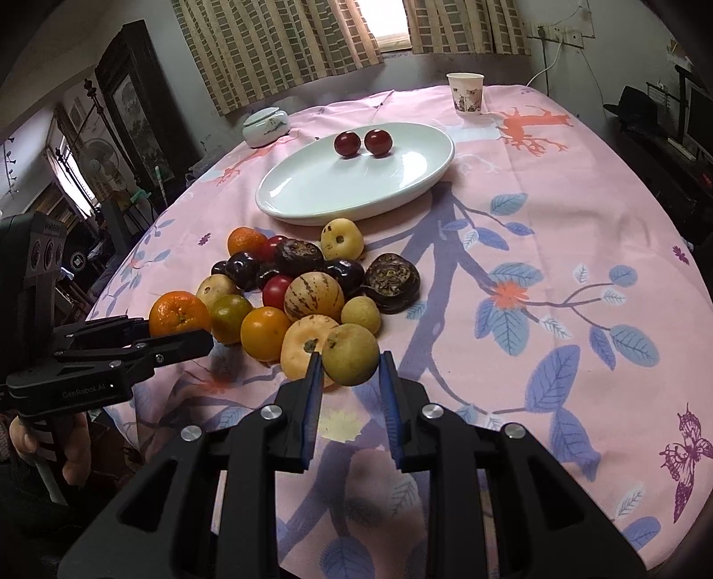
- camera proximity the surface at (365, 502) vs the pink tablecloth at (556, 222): surface at (365, 502)
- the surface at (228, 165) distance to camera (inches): 24.0
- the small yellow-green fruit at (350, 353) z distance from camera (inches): 4.5
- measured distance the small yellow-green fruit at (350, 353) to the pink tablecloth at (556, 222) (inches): 8.6
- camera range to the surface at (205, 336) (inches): 6.0
